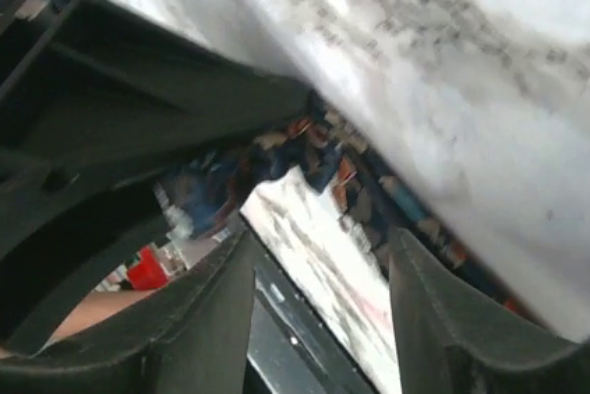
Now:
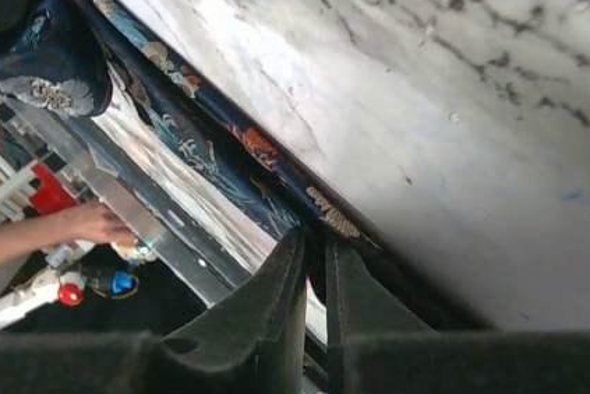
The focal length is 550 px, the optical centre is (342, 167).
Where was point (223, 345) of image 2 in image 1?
on the gripper
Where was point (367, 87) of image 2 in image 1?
[527, 131]
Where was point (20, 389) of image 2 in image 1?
on the gripper
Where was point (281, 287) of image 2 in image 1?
on the gripper
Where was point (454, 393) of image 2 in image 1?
on the gripper
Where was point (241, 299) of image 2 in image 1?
on the gripper
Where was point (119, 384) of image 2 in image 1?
on the gripper
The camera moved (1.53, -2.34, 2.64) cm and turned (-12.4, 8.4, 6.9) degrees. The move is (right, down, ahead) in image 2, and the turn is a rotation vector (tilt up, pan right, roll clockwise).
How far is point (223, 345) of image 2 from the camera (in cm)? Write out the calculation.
Same point in image 1: it moves with the camera, so can't triangulate
Estimated depth ≈ 7.4 cm
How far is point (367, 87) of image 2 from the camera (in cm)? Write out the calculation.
Same point in image 1: (527, 131)
Lens distortion: small
With the camera's turn undone = (527, 131) rotated by (12.4, -8.4, -6.9) degrees = (434, -6)
Shift in y = -6 - 87 = -93 px
Pixels from centre = -6 - 167 = -173 px
Depth = (focal length · move down - pixels from centre · move ahead) / shift = (550 · (-2.34) - (-173) · 2.64) / (-93) = (-1287 - (-456.72)) / (-93) = -830.28 / (-93) = 8.9 cm
